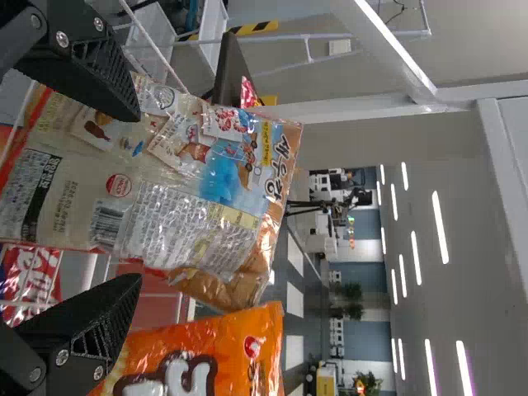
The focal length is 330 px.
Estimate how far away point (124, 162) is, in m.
0.204
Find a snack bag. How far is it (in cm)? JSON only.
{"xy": [178, 191], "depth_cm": 21.1}
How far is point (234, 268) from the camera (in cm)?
23.9
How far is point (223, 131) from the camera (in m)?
0.230
